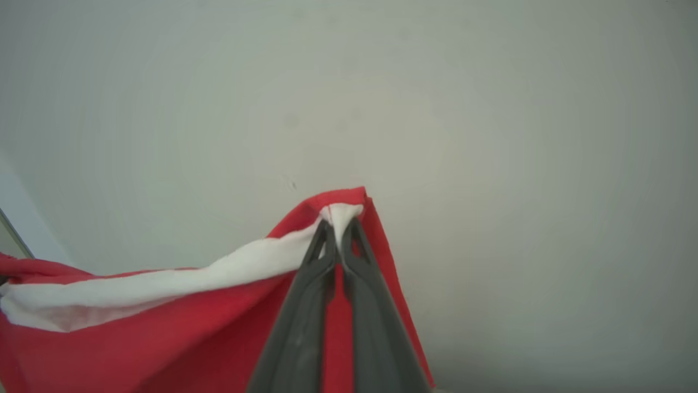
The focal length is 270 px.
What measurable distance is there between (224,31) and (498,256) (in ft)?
1.516

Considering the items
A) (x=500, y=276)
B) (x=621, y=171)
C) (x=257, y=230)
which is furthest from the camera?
(x=257, y=230)

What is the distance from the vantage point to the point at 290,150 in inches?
13.22

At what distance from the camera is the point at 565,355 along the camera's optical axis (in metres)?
0.351

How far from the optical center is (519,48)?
0.242 m

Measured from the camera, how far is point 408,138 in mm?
295

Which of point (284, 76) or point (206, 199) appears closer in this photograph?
point (284, 76)

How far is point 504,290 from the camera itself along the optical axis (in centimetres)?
33.5

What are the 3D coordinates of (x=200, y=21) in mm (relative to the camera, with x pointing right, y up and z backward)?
(-206, 241, -368)

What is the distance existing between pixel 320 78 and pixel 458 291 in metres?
0.316

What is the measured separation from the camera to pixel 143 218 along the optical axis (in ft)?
1.579

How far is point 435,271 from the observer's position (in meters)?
0.349

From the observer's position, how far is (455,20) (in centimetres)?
27.7

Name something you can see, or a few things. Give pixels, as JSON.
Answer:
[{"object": "garment", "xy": [163, 327]}]

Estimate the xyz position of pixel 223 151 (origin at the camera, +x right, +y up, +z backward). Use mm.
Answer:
(-170, 58, -364)

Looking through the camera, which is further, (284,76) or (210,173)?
(210,173)

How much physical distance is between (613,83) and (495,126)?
0.342ft

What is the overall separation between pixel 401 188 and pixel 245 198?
0.219 m
